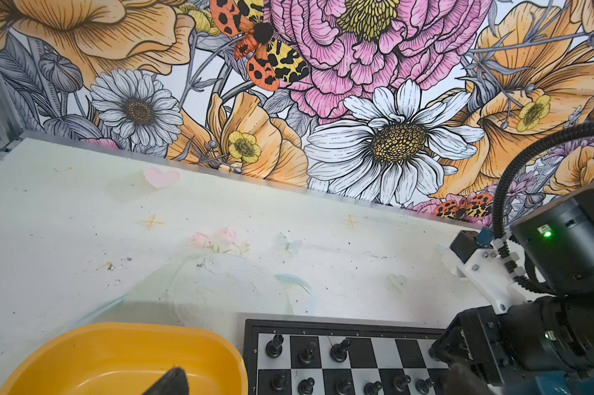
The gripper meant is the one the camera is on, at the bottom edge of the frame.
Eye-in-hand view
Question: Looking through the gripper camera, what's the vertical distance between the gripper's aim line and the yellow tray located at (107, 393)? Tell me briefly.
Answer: Shift 147 mm down to line up.

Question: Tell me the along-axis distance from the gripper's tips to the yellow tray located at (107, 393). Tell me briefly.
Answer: Roughly 98 mm ahead of the tips.

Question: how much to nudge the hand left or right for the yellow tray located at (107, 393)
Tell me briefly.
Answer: 187 mm left.

